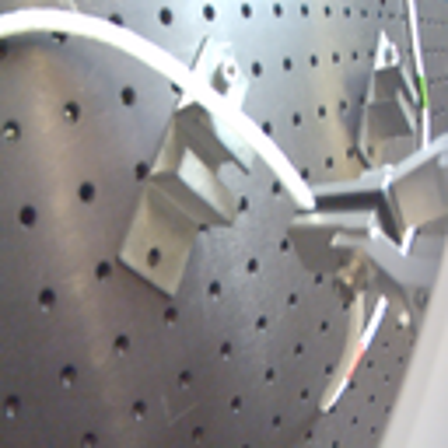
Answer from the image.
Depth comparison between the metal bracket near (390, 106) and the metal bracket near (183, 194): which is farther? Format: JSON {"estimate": "metal bracket near (390, 106)"}
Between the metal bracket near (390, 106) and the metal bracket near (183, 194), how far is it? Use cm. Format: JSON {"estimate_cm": 16.6}
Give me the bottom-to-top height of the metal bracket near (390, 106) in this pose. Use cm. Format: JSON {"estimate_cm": 2.9}
